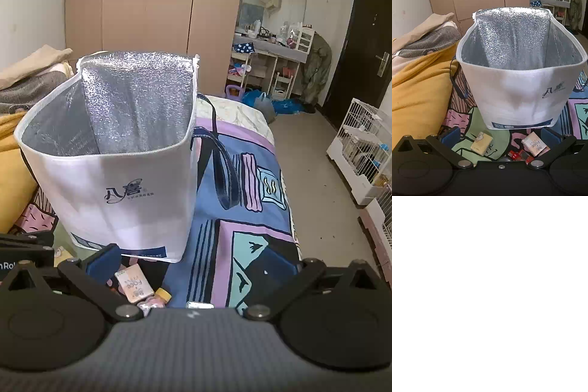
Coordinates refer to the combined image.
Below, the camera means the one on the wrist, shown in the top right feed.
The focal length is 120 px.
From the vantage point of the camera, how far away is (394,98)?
0.345 m

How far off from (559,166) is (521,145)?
0.385 meters

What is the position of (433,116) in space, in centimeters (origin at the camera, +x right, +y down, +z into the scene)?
(-20.3, 6.6, 40.6)

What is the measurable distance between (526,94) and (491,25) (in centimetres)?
28.4

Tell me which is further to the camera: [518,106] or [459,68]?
[459,68]

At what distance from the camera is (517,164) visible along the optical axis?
61 mm

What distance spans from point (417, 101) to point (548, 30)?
0.512m

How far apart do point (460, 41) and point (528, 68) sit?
338 mm

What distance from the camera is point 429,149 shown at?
83 mm

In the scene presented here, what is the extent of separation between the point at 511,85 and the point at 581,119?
0.400m

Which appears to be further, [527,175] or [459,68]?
[459,68]

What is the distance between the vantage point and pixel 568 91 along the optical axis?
0.253 m

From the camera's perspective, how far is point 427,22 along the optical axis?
1.683 ft

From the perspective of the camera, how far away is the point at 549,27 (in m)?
0.336

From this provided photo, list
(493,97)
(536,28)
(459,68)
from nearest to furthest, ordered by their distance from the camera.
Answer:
(493,97), (536,28), (459,68)

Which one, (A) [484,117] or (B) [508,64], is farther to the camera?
(B) [508,64]

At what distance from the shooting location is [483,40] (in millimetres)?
414

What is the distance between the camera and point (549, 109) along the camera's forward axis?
29.5 centimetres

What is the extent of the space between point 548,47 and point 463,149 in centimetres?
49.3

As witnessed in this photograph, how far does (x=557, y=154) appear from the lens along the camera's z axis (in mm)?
65

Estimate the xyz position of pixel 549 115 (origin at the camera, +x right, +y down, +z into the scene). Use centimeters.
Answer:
(16.9, 5.1, 32.5)

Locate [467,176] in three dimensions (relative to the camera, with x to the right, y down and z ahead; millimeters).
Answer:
(-12, 38, 52)

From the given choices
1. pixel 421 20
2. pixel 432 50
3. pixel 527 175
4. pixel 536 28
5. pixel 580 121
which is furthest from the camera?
pixel 421 20
